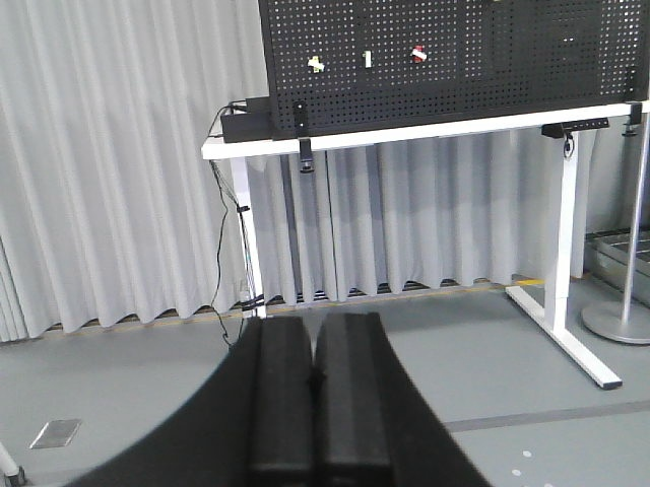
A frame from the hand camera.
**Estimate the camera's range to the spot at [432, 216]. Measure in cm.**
Around 206.0cm.

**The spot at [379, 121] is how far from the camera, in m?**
The camera is 1.256m from the spot at [379, 121].

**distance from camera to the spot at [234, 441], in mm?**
The spot at [234, 441] sits about 72mm away.

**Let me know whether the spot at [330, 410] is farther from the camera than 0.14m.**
No

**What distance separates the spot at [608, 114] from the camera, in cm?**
About 128.0cm from the camera.

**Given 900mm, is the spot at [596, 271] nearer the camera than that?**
No

